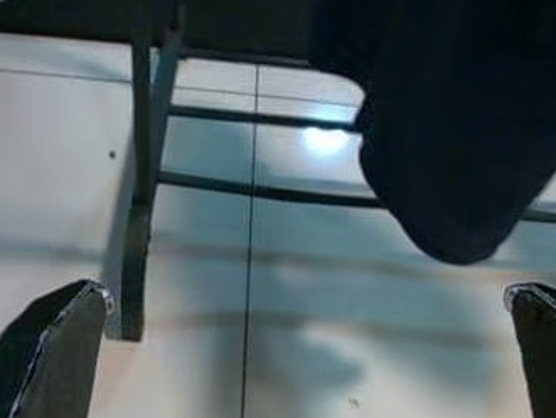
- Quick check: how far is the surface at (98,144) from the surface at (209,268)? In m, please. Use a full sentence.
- In the real scene, the surface at (98,144) and the surface at (209,268) are separated by 0.266 m, point to point.
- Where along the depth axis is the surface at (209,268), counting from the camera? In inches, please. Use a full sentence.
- From the lens, the surface at (209,268) is about 35.1 in away.
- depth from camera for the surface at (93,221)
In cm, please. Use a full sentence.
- The surface at (93,221) appears at a camera distance of 91.8 cm.
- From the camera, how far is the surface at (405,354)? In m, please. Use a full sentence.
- From the viewpoint of this photo, the surface at (405,354) is 0.850 m away.
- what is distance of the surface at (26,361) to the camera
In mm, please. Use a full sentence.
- Along the camera's viewing axis, the surface at (26,361) is 81 mm out.
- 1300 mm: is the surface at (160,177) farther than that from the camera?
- No
